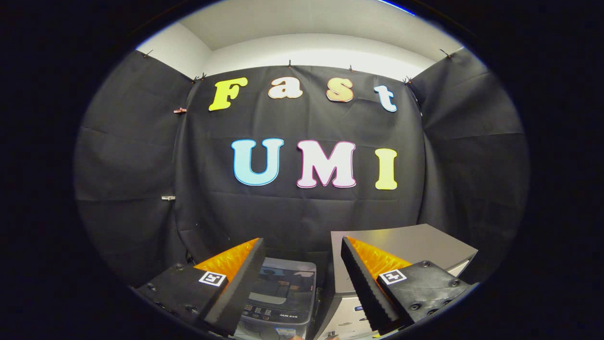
Q1. Say the depth of the taller grey cabinet @ (410, 243). Give it in cm.
A1. 29.7 cm

Q2. In three-dimensional space, how far apart are the surface at (409, 217) and the surface at (196, 201) in cm?
A2. 144.2 cm

Q3. Distance between the surface at (330, 176) and the taller grey cabinet @ (410, 243) please
Give it in cm.
A3. 64.4 cm

Q4. Distance of the surface at (170, 179) relative to the surface at (396, 168) in cm?
A4. 153.6 cm

Q5. dist the surface at (374, 89) to the surface at (405, 177) in cm?
A5. 77.9 cm

Q6. please estimate depth for the surface at (330, 176)
Give it in cm.
A6. 90.5 cm

Q7. Camera distance of the surface at (396, 168) in cm?
A7. 91.0 cm

